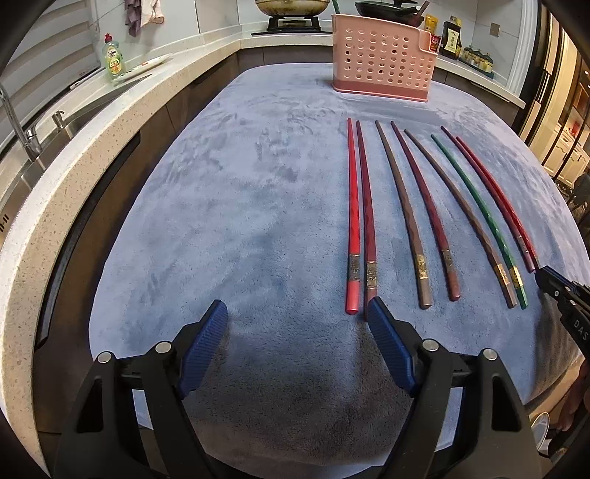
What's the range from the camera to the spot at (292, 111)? The spot at (292, 111) sits about 277 mm away.
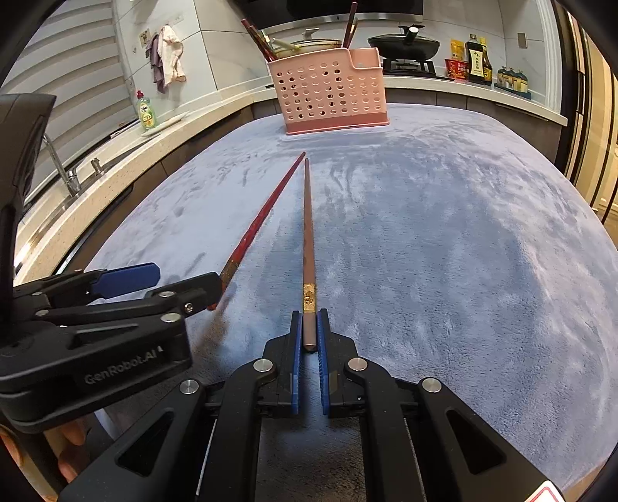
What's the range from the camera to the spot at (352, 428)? The spot at (352, 428) sits about 84 mm away.
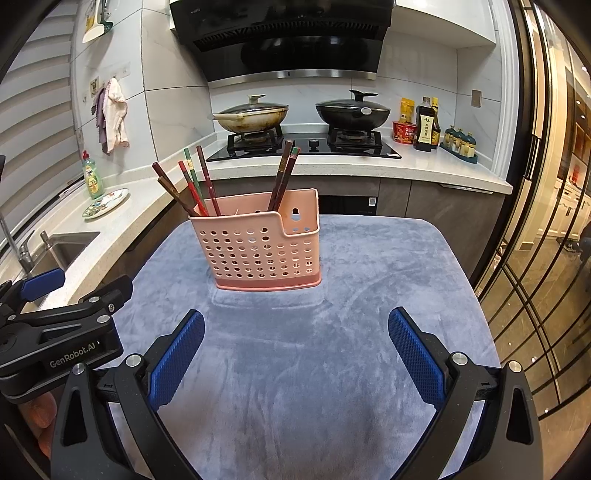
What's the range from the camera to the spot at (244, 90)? The spot at (244, 90) sits about 1022 mm away.
